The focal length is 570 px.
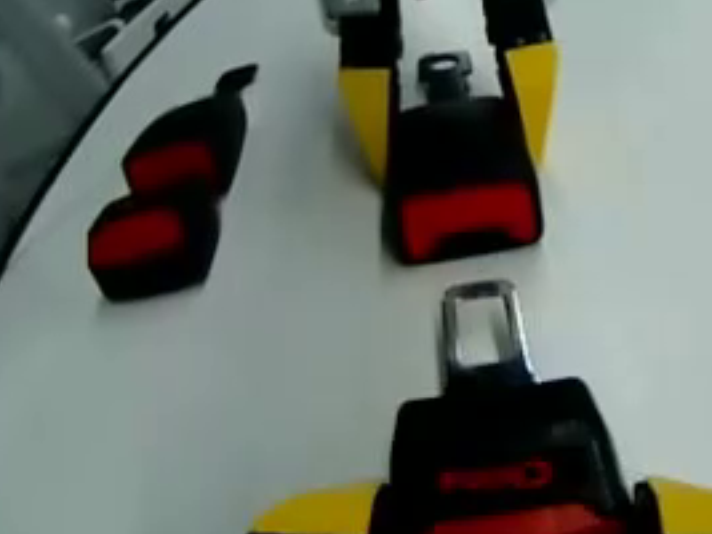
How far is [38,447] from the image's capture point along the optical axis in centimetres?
17.4

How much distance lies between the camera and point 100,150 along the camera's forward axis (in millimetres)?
341

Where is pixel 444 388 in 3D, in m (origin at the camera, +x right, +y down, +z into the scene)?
(0.022, 0.031, 0.141)

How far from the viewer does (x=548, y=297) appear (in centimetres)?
16.6

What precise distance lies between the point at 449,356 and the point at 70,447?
133 mm

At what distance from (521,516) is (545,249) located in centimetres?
10.5

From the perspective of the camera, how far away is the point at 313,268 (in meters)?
0.204

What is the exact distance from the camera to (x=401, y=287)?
0.610ft

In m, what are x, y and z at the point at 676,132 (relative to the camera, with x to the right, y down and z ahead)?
(0.137, -0.059, 0.212)

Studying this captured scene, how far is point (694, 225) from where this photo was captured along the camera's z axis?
17.0cm

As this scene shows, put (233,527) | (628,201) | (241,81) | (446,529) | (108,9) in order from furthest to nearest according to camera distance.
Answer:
(108,9), (241,81), (628,201), (233,527), (446,529)

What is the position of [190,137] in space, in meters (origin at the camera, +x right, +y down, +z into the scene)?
(-0.075, -0.055, 0.240)

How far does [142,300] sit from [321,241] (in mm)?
77

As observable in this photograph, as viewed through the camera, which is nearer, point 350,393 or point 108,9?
point 350,393

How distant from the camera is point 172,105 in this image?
361mm

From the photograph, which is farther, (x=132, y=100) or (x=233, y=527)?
(x=132, y=100)

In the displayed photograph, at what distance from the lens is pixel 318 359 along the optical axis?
6.81 inches

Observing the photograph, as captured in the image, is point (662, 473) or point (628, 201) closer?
point (662, 473)

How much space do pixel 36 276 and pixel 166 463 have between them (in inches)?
5.90

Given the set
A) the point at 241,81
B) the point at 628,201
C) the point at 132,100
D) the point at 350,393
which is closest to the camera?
the point at 350,393

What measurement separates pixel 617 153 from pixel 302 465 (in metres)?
0.169

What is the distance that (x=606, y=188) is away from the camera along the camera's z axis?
0.196m
